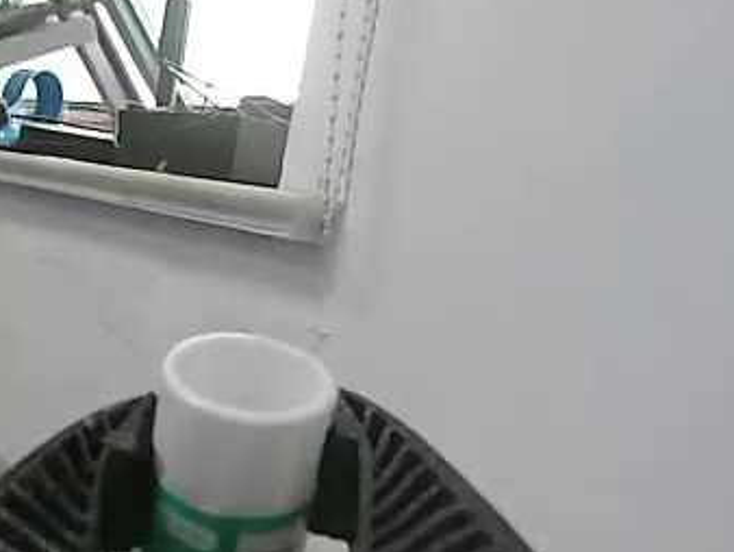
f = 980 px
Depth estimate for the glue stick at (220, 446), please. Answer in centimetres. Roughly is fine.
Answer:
11
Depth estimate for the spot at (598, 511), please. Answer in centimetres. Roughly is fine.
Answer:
47
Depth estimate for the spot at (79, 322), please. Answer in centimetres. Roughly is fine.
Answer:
76
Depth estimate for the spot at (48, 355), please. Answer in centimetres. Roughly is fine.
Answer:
78
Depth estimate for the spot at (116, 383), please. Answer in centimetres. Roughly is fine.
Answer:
71
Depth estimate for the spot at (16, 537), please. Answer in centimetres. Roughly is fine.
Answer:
10
